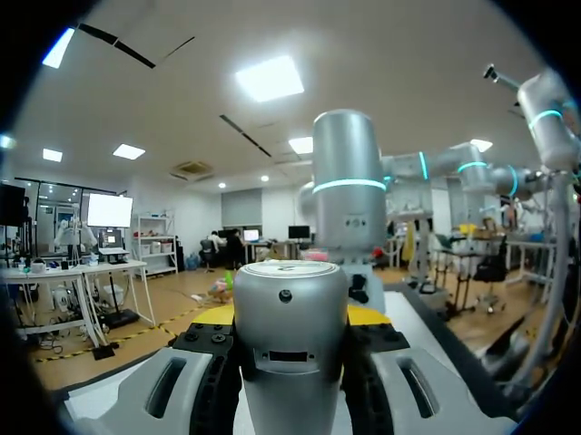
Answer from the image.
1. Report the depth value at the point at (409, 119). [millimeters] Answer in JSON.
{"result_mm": 2208}
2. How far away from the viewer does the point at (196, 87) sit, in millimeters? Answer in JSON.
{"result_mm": 1534}
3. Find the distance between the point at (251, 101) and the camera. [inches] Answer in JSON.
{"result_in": 78.6}
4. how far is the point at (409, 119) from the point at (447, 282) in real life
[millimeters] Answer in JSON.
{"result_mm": 2756}
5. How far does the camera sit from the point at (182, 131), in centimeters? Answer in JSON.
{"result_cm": 236.1}
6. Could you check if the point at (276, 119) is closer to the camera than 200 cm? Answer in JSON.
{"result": false}
